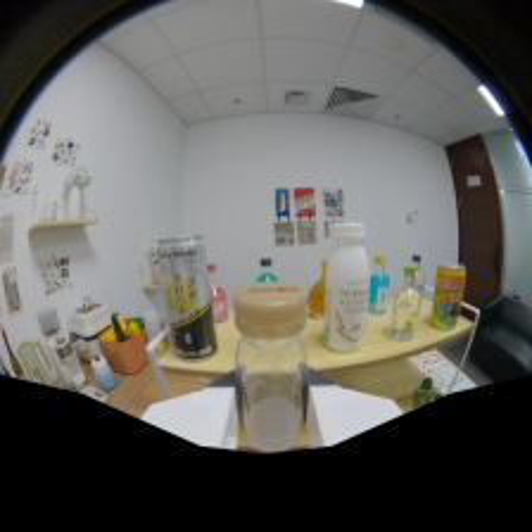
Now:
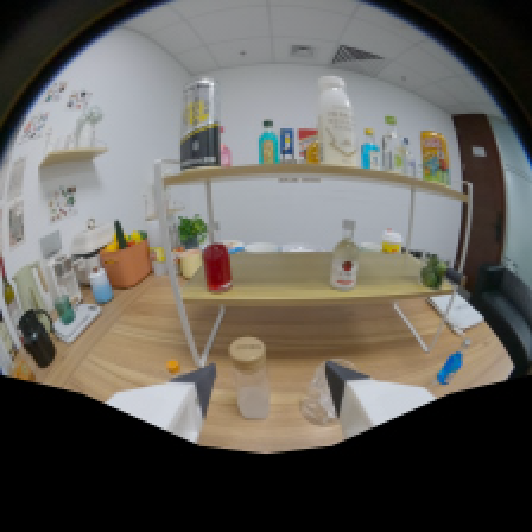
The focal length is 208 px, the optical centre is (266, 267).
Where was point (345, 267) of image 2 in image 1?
hidden
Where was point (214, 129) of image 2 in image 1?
[206, 313]
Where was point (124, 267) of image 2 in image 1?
[125, 358]
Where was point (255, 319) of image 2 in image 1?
hidden
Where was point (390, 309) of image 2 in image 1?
hidden
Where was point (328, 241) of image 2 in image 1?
hidden
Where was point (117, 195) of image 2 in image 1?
[112, 266]
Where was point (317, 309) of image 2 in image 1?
hidden
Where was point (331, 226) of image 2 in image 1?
hidden
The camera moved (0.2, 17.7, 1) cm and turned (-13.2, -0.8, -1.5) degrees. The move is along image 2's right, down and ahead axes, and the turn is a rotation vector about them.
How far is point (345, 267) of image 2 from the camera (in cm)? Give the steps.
Match in image 1: hidden, so can't triangulate
Depth ≈ 26.9 cm
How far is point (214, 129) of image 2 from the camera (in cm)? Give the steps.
Match in image 1: (206, 313)
Lens distortion: too large to triangulate
Depth ≈ 21.7 cm
